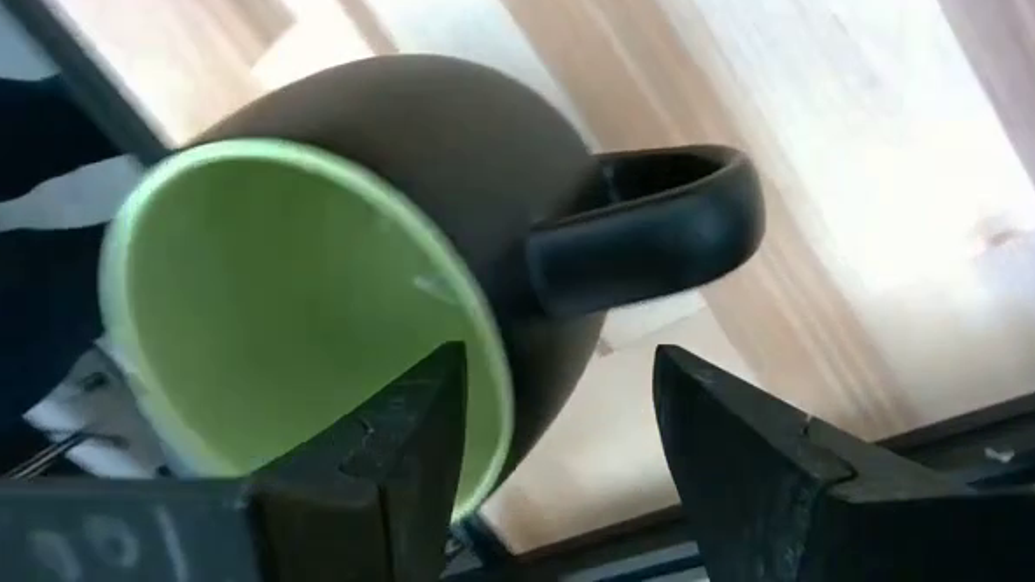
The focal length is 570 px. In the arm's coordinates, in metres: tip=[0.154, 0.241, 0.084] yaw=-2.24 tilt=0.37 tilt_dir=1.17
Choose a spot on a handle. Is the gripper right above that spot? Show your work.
Handle: at (670, 233)
Where the gripper would land: (569, 368)
Error right in the image ≈ 0.017 m
Error up in the image ≈ 0.035 m
Image right, in the arm's axes = (cos(yaw), sin(yaw)) = (cos(-2.24), sin(-2.24)) = (-0.620, -0.784)
Image up, in the arm's axes = (-sin(yaw), cos(yaw)) = (0.784, -0.620)
Move = error right × image right + error up × image up = 0.017 × (-0.620, -0.784) + 0.035 × (0.784, -0.620) = (0.017, -0.035) m
Goal = tip + move = (0.154, 0.241) + (0.017, -0.035) = (0.171, 0.206) m
Length of the move = √(0.017² + (-0.035)²) = 0.039 m
Lined up (within 0.02 m)? 0.039 ≥ 0.02, so no
